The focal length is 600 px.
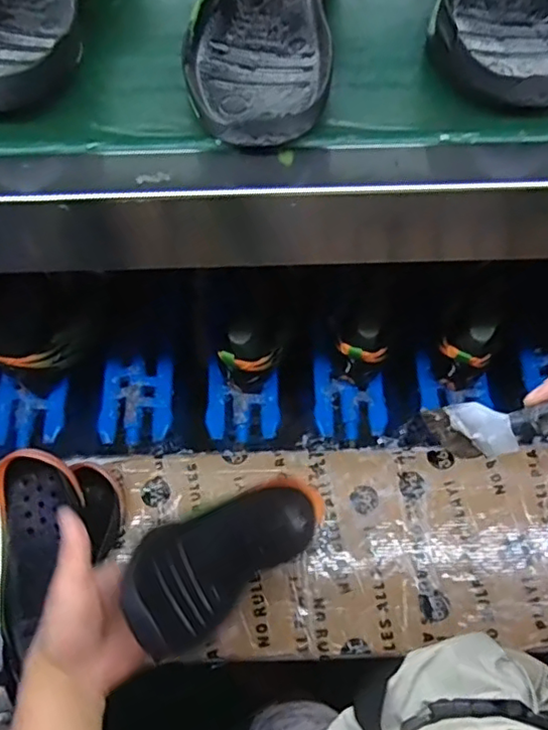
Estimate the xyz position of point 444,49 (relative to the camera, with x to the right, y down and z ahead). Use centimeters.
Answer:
(12.1, -21.9, 45.1)

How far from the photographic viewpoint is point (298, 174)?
1.437 ft

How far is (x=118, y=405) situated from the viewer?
81.3 cm

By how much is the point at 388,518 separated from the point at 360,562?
0.063 metres

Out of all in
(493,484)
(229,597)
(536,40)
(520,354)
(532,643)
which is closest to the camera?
(536,40)

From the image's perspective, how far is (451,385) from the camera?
2.619ft

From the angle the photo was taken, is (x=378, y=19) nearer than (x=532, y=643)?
Yes

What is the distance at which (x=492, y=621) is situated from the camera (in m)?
0.639

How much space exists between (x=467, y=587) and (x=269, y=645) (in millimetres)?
234

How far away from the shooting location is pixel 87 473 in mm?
690

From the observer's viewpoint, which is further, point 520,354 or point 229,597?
point 520,354

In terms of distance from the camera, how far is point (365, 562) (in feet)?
2.203

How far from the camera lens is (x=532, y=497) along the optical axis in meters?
0.705

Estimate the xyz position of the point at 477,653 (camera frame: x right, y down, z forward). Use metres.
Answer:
(0.148, 0.209, 0.410)

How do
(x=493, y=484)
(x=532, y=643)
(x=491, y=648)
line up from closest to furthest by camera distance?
(x=491, y=648), (x=532, y=643), (x=493, y=484)

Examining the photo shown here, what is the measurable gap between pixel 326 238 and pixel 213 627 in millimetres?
499

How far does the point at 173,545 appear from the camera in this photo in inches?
19.56

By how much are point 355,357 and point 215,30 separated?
0.383 m

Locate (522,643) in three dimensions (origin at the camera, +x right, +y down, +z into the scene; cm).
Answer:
(27.5, 31.0, 62.8)

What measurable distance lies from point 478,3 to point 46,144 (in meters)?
0.328

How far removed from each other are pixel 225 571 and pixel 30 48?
0.434m

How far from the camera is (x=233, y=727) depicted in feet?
3.250
